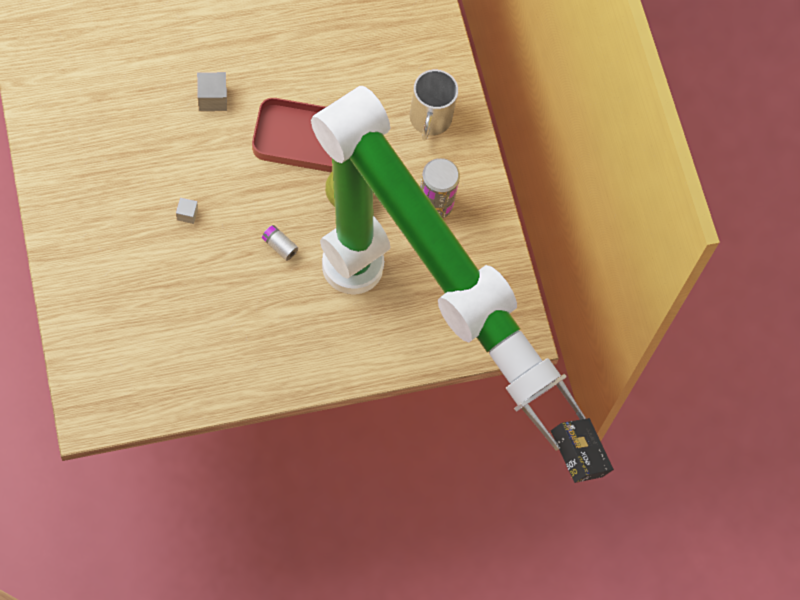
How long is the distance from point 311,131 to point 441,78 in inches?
10.14

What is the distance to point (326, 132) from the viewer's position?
2584 millimetres

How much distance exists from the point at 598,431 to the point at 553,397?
0.174 m

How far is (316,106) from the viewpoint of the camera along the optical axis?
10.262 ft

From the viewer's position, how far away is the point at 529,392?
257.1 cm

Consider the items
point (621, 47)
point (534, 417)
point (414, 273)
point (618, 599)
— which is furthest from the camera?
point (618, 599)

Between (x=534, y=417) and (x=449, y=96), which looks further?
(x=449, y=96)

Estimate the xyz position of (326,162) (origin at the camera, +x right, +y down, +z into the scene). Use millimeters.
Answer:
(-134, -251, 3110)

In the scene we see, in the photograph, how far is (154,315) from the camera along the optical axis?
9.761 feet

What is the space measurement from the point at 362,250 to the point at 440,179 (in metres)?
0.198

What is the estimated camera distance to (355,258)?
2.907 metres

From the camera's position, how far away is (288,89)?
3165 mm

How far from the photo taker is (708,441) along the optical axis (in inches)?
141.72

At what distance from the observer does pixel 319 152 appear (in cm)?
311.6

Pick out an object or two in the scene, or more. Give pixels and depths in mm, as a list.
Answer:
- mug (433,102): 3172 mm
- cube (212,91): 3093 mm

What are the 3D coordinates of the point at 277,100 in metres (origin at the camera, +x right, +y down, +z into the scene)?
(-0.225, -0.366, 3.130)

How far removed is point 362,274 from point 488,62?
0.996m
